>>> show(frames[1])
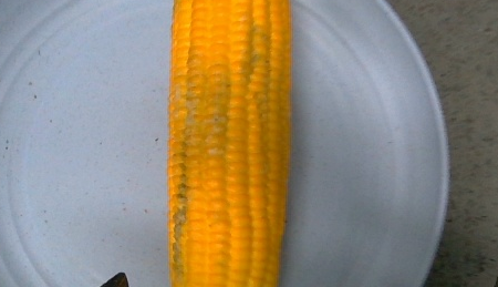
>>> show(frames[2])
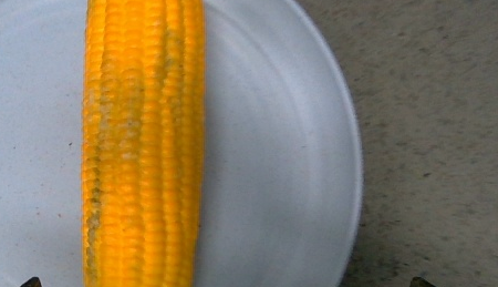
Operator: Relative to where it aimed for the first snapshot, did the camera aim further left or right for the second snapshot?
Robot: right
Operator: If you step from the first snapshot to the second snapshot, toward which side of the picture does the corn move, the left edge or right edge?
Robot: left edge
